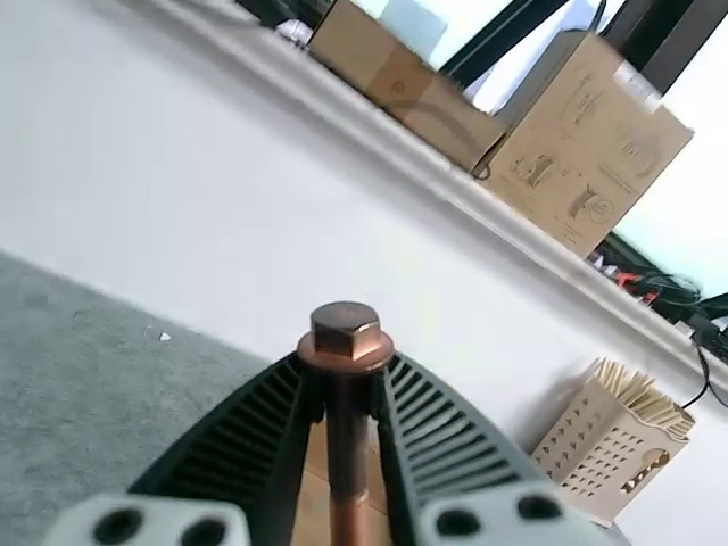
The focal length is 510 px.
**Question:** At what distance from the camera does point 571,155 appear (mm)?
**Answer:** Close to 574 millimetres.

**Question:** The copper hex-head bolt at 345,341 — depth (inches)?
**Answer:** 5 inches from the camera.

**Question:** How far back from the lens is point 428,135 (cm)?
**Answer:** Estimated at 46 centimetres.

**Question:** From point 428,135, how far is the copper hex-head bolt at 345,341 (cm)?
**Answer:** Looks like 38 centimetres.

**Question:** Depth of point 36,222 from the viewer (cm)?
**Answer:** It's roughly 43 centimetres from the lens.

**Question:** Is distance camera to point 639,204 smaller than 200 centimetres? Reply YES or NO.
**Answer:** YES.

